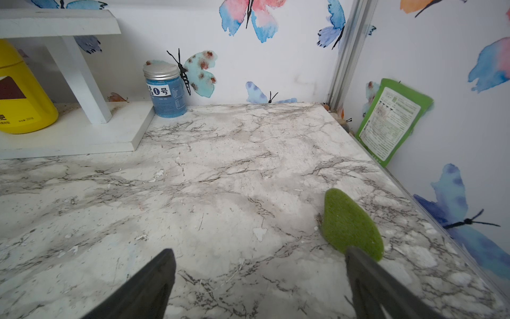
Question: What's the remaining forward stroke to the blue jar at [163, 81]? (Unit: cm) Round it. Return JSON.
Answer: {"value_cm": 29}

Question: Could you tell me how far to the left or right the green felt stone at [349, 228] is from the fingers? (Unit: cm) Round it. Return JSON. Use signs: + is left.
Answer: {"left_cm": -9}

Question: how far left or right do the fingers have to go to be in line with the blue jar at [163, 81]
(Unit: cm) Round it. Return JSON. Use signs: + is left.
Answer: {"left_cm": 17}

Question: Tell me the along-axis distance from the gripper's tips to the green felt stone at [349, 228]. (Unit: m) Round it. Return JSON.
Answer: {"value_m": 0.07}

